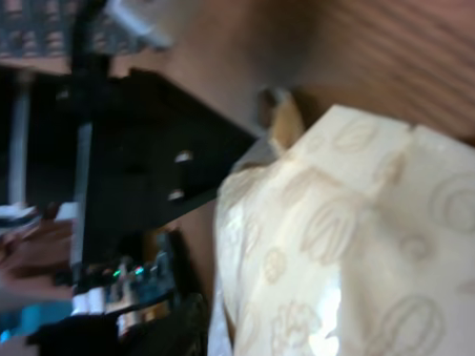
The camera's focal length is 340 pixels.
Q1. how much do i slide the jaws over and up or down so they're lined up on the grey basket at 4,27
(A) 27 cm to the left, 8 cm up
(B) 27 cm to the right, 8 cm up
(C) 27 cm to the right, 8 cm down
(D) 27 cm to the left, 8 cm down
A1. (A) 27 cm to the left, 8 cm up

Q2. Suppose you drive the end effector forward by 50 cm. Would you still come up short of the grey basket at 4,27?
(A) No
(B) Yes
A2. (A) No

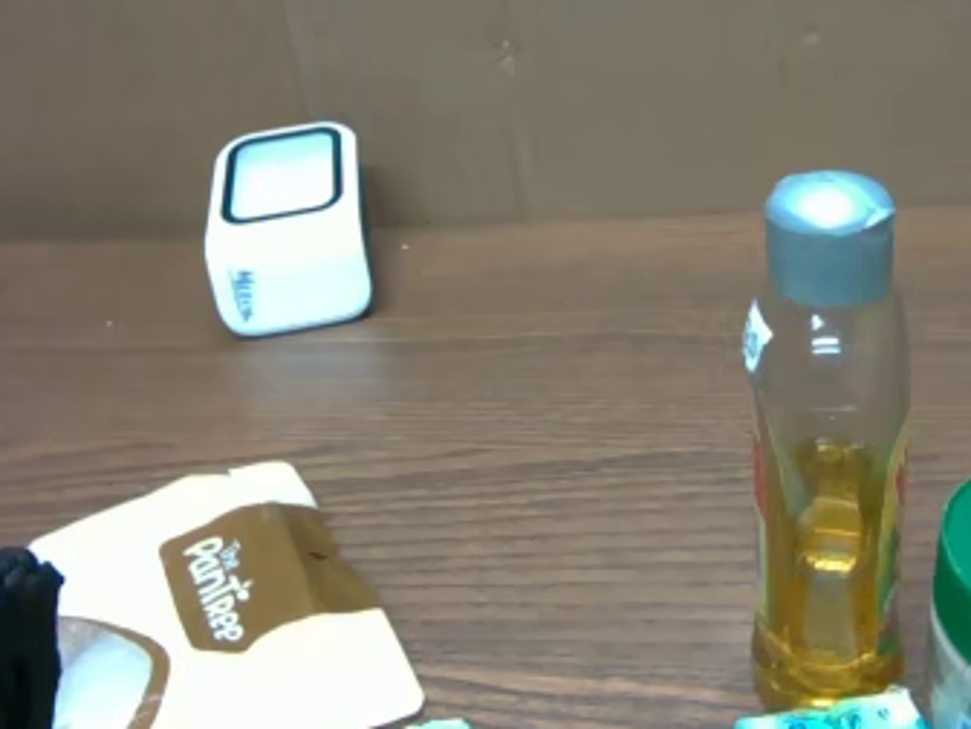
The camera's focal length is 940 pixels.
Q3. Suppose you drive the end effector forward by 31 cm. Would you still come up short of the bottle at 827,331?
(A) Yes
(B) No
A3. (B) No

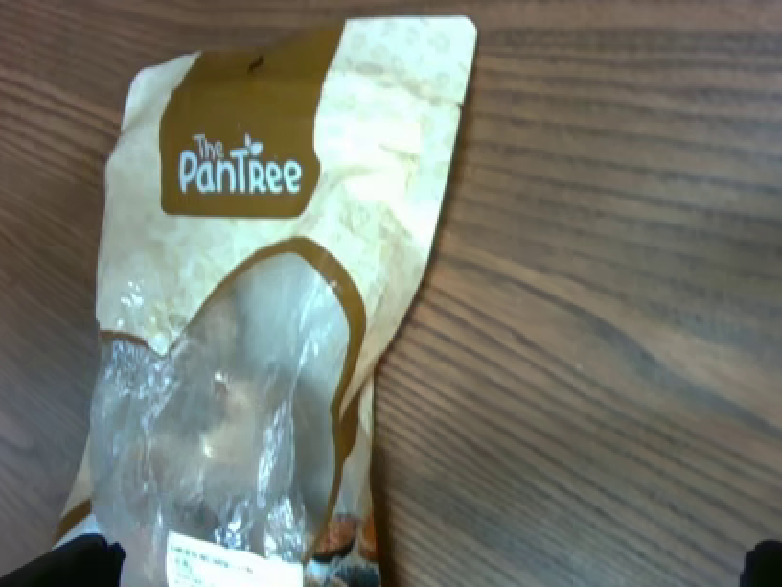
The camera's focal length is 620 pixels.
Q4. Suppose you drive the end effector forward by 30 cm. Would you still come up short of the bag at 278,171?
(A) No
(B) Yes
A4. (A) No

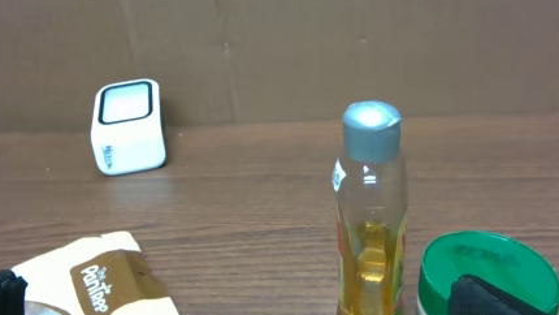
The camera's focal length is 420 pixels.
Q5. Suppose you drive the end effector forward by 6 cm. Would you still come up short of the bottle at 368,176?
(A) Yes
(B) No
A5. (A) Yes

